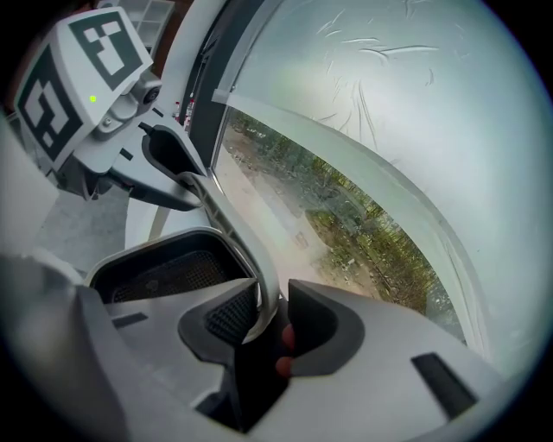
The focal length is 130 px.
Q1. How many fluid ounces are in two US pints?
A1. 32 fluid ounces

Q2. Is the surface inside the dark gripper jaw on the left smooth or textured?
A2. Textured

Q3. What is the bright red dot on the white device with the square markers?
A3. The small bright dot on that device is yellow-green, not red.

Q4. What's the depth to the handle at (269, 271)?
A4. 9.9 cm

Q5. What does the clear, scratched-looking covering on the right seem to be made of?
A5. Plastic film or glass

